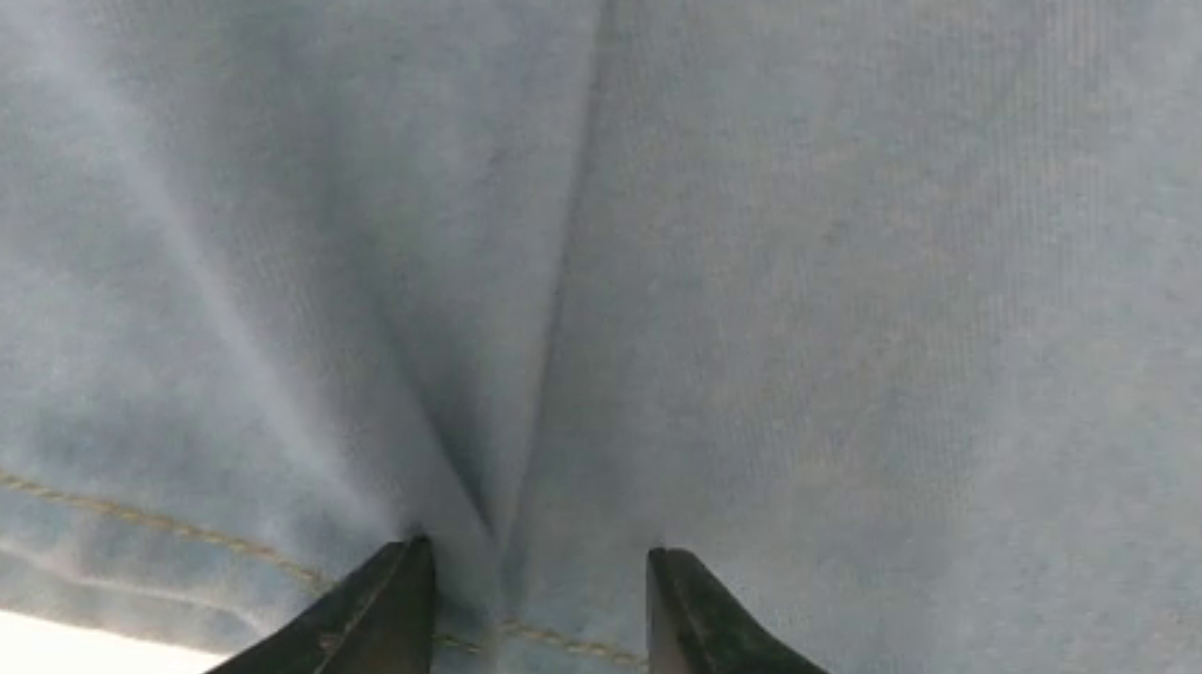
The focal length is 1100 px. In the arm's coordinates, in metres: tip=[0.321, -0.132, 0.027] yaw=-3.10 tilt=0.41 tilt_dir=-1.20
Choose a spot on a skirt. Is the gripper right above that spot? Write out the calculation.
Skirt: pixel (939, 175)
Going straight down, the gripper lands at: (543, 536)
Error right in the image ≈ 0.047 m
Error up in the image ≈ 0.052 m
Image right, in the arm's axes = (cos(yaw), sin(yaw)) = (cos(-3.10), sin(-3.10)) = (-0.999, -0.042)
Image up, in the arm's axes = (-sin(yaw), cos(yaw)) = (0.042, -0.999)
Move = error right * image right + error up * image up = 0.047 * (-0.999, -0.042) + 0.052 * (0.042, -0.999) = (-0.045, -0.054) m
Goal = tip + move = (0.321, -0.132) + (-0.045, -0.054) = (0.276, -0.186) m
Distance to move = sqrt((-0.045)^2 + (-0.054)^2) = 0.070 m
Lined up (within 0.02 m)? 0.070 >= 0.02, so no
